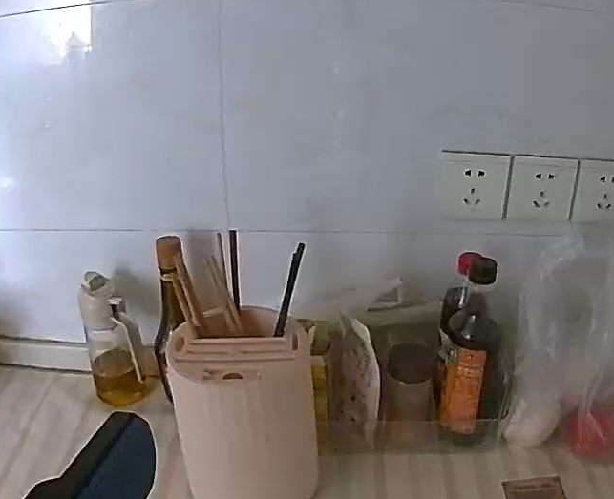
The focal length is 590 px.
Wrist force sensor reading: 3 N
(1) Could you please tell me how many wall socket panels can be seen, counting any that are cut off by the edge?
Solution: There are three socket panels in view.
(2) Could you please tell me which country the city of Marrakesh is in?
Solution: Morocco
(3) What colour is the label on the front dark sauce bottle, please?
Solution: The label is orange.
(4) Depth reading at the holder at (248, 423) in mm?
Solution: Close to 543 millimeters.
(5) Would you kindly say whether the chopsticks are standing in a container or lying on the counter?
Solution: The chopsticks are standing in a container.
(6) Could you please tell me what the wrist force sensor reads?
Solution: 3 N
(7) How far from the camera would you say the surface at (521, 133) is in mm?
Solution: Its depth is about 668 millimeters.
